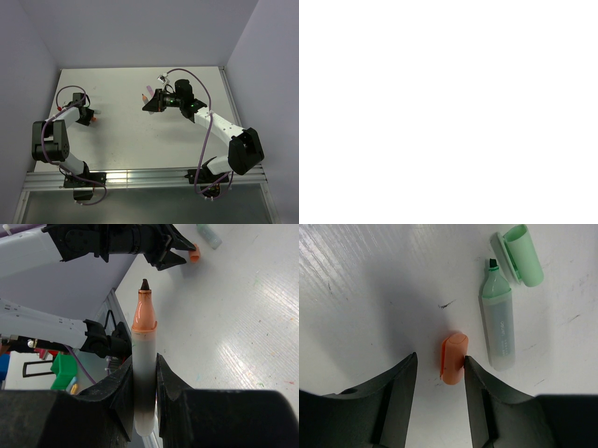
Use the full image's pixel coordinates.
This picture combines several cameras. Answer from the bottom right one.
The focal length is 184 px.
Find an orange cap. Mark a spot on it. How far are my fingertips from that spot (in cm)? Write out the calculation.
Where the fingertips would meet: at (440, 358), depth ≈ 14.9 cm
Orange cap: at (453, 358), depth ≈ 14.6 cm
Forward = object depth − fingertip depth = 14.6 − 14.9 = -0.3 cm
Right of the fingertips ≈ 1.0 cm
Down from the fingertips ≈ -0.1 cm
Distance = √(forward² + right² + down²) = √((-0.3)² + 1.0² + (-0.1)²) = 1.0 cm
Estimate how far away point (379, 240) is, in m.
0.11
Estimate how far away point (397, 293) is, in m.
0.13
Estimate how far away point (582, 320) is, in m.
0.20
